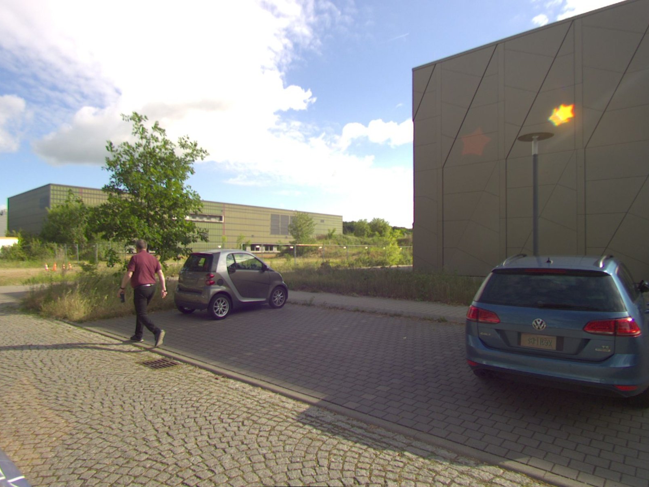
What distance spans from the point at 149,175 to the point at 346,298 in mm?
7278

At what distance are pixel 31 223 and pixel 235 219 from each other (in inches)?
1307

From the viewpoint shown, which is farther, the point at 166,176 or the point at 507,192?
the point at 507,192

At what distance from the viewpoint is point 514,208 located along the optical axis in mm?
17129

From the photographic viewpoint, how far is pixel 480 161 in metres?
18.0

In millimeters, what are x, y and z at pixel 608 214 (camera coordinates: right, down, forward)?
(10237, -1039, 15158)

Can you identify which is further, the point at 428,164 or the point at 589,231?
the point at 428,164

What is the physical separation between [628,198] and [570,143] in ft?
8.99

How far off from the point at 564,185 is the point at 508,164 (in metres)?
2.24

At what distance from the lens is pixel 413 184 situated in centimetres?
1970

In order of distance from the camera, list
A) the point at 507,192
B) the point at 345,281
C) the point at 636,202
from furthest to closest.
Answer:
the point at 507,192 → the point at 636,202 → the point at 345,281

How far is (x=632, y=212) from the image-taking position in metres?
14.7

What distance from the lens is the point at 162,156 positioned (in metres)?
12.5

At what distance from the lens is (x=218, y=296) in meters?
9.01

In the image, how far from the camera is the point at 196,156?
11979mm

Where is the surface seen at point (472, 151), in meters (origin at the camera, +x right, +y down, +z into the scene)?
(6.51, -3.94, 18.24)

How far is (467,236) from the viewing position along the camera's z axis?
60.0ft

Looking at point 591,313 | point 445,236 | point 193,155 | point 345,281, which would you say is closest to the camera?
point 591,313

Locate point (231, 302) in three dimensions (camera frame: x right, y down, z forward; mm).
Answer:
(-2187, 1334, 9359)

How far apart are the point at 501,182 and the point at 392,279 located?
25.8 feet

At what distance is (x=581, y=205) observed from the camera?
15.7 m

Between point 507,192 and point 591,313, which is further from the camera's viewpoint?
point 507,192

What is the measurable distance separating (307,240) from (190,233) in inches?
2170
